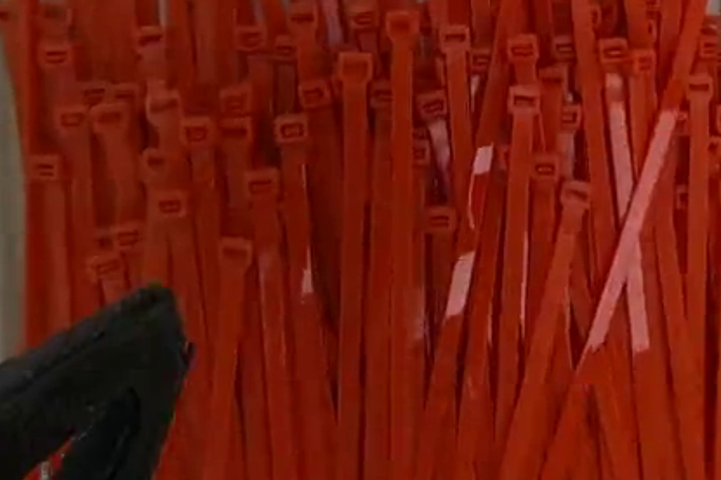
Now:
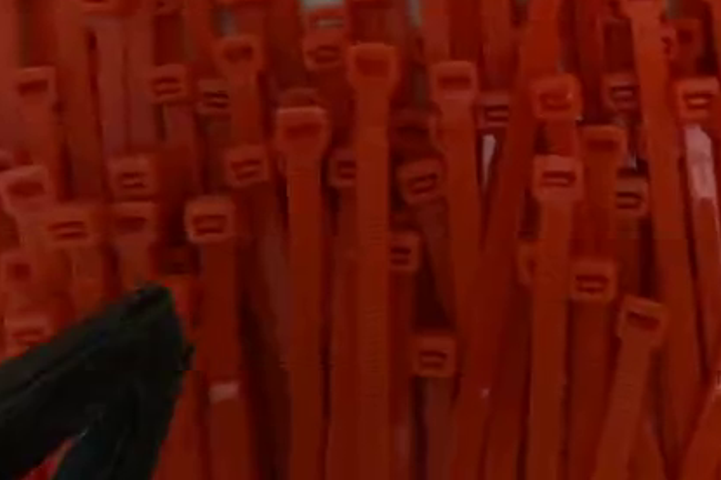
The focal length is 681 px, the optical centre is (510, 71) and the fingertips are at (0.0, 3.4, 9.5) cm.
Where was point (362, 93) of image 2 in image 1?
[395, 44]
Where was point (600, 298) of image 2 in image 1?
[550, 178]
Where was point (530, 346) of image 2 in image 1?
[505, 212]
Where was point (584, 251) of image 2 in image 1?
[540, 148]
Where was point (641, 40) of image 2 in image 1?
[577, 13]
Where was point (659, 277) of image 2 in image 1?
[587, 168]
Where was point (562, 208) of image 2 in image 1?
[527, 120]
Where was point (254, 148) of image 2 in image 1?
[318, 82]
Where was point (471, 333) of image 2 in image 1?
[466, 204]
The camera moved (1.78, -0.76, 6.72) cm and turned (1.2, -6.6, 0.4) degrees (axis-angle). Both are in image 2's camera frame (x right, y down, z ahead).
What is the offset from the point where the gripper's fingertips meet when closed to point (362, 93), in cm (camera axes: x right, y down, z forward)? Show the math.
Match in image 1: (395, 44)
Lens distortion: small
Corrected for the turn = (395, 44) rotated by (-1.2, 6.6, -0.4) degrees = (474, 59)
Parallax in x = 474 - 362 = 112 px
Pixels from centre = 474 - 510 = -36 px
Depth = (focal length × move right - pixels from centre × move ahead) / parallax = (681 × 1.78 - (-36) × 6.72) / 112 = (1212.18 - (-241.92)) / 112 = 1454.1 / 112 = 13.0 cm
Right of the camera = (x - centre x) × depth / focal length = (362 - 510) × 13.0 / 681 = -2.8 cm
Down from the camera = (y - centre y) × depth / focal length = (93 - 71) × 13.0 / 681 = 0.4 cm
Offset = (right, down, depth) - fingertips = (-2.8, 0.4, 13.0) - (0.0, 3.4, 9.5) = (-2.8, -3.0, 3.5) cm
Between the fingers? no
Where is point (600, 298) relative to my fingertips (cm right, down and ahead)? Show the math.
Match in image 1: (550, 178)
Lens distortion: small
Corrected for the turn = (550, 178) rotated by (-1.2, 6.6, -0.4) degrees = (631, 194)
Parallax in y = 194 - 298 = -104 px
Pixels from centre = 194 - 71 = 123 px
Depth = (focal length × move down - pixels from centre × move ahead) / parallax = (681 × (-0.76) - 123 × 6.72) / (-104) = (-517.56 - 826.56) / (-104) = -1344.12 / (-104) = 12.9 cm
Right of the camera = (x - centre x) × depth / focal length = (600 - 510) × 12.9 / 681 = 1.7 cm
Down from the camera = (y - centre y) × depth / focal length = (298 - 71) × 12.9 / 681 = 4.3 cm
Offset = (right, down, depth) - fingertips = (1.7, 4.3, 12.9) - (0.0, 3.4, 9.5) = (1.7, 0.9, 3.4) cm
Between the fingers? no
